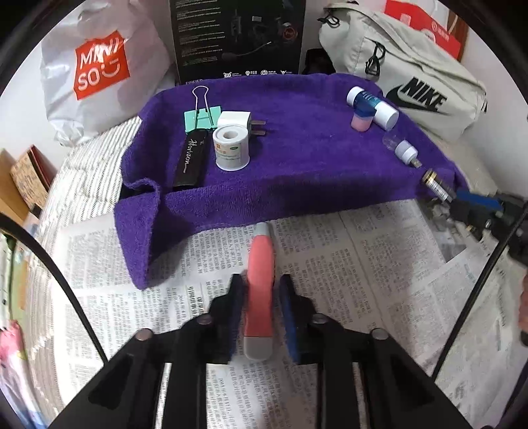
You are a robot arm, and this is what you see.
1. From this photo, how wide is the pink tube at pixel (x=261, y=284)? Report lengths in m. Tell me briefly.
Approximately 0.015 m.
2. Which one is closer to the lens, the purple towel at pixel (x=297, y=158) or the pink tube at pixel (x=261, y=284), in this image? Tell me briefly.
I'd say the pink tube.
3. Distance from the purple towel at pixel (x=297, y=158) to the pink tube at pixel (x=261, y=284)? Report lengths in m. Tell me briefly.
Best guess: 0.119 m.
